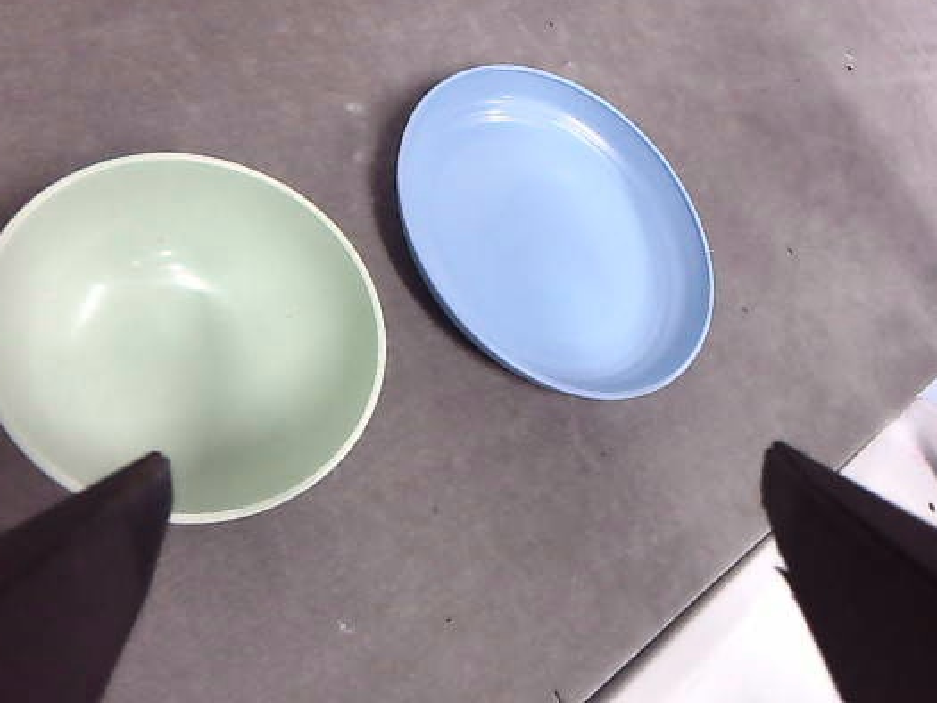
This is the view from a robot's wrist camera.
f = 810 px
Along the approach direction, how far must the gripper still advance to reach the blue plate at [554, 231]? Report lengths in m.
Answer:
roughly 0.33 metres
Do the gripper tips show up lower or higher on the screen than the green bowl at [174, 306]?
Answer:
lower
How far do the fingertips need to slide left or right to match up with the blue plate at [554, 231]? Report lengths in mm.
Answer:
right by 46 millimetres
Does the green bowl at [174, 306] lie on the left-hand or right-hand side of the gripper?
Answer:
left
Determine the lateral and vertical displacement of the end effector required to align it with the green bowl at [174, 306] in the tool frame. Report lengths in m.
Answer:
left by 0.12 metres and down by 0.06 metres
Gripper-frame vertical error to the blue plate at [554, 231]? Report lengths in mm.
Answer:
down by 63 millimetres
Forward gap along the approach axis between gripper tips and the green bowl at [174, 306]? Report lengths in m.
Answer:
roughly 0.20 metres
